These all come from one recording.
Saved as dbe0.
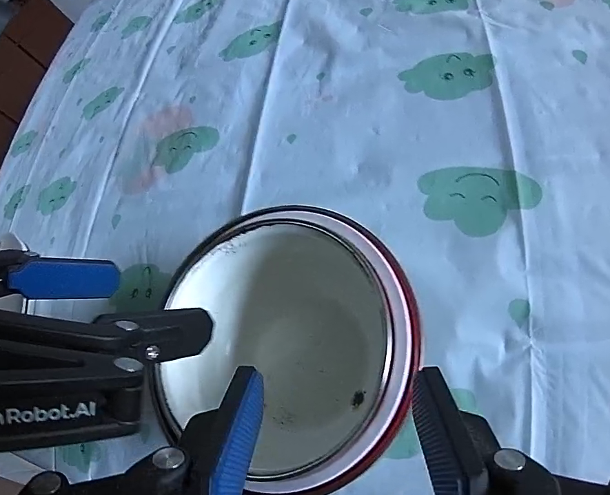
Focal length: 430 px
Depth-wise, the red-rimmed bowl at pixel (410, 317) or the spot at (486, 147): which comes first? The red-rimmed bowl at pixel (410, 317)
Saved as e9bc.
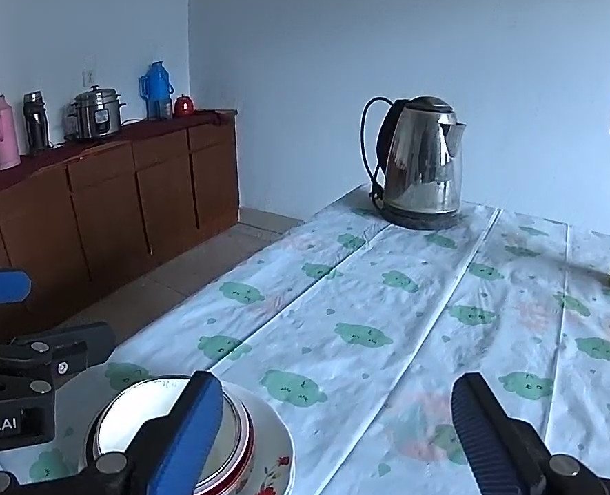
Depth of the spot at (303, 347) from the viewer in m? 0.485 m
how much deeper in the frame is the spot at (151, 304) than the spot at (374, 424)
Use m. 1.628 m
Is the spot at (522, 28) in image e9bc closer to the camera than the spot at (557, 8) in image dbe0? No
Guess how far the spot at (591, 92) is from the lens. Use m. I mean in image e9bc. 1.503 m
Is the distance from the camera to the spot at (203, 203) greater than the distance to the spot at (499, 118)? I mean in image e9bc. Yes
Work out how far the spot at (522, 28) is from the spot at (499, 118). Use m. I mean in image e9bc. 0.462 m
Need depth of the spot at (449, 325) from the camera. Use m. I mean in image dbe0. 0.201 m
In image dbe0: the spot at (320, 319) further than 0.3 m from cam No
